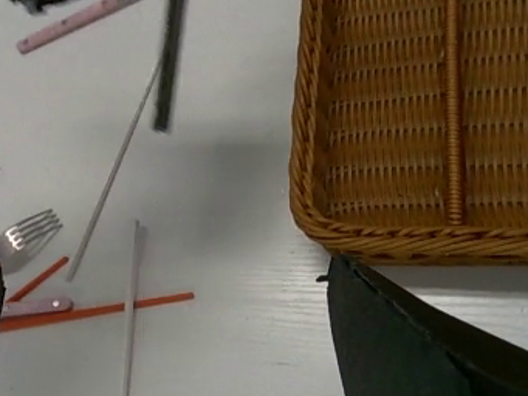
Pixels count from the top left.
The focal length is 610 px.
The distance separating the tray at [490, 110] from the fingertips is 14.5 inches.
